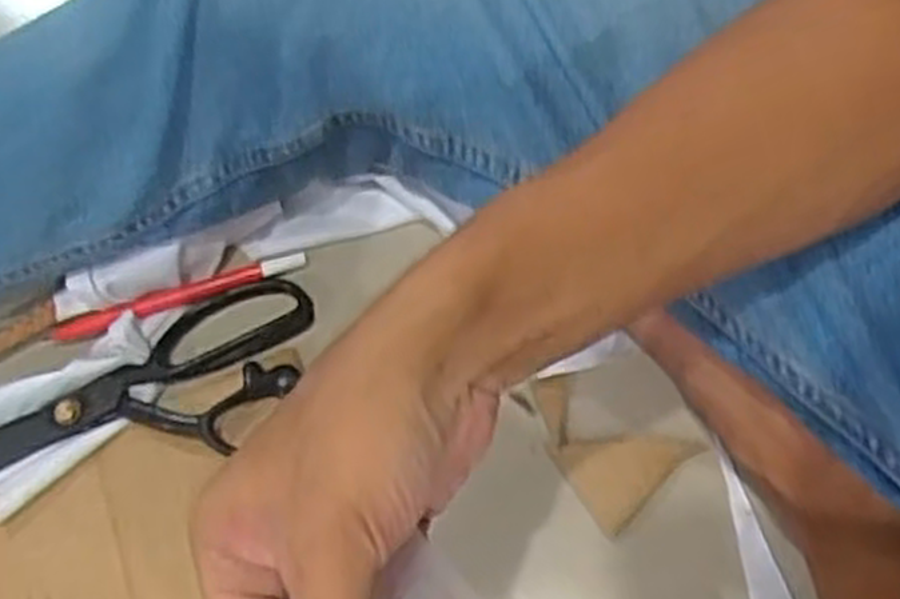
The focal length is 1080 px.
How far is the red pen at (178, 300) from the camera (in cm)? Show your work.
Edge pixels: (49, 338), (306, 260)
Real size across the view ~ 13.8 cm
Size in pixels = sqrt((306 - 49)**2 + (338 - 260)**2) = 269 px
Distance = focal length * real size / size in pixels = 1080 * 13.8 / 269 = 55.4 cm
